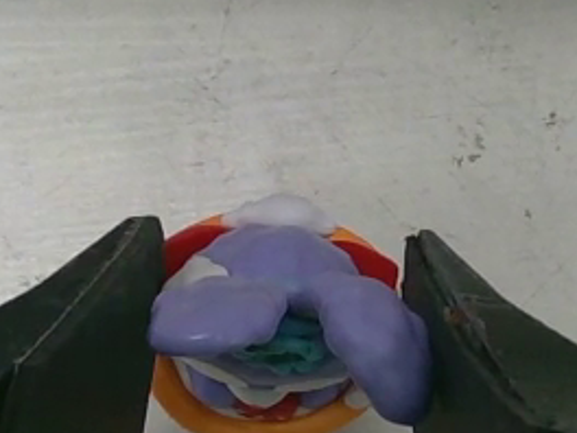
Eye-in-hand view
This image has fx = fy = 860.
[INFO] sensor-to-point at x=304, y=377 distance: 14.6 cm
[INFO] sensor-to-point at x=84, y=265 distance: 12.1 cm
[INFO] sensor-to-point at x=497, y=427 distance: 7.5 cm
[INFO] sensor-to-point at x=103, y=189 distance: 21.9 cm
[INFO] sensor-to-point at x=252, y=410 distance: 16.6 cm
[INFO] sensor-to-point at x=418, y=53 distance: 23.6 cm
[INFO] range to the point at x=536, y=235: 22.7 cm
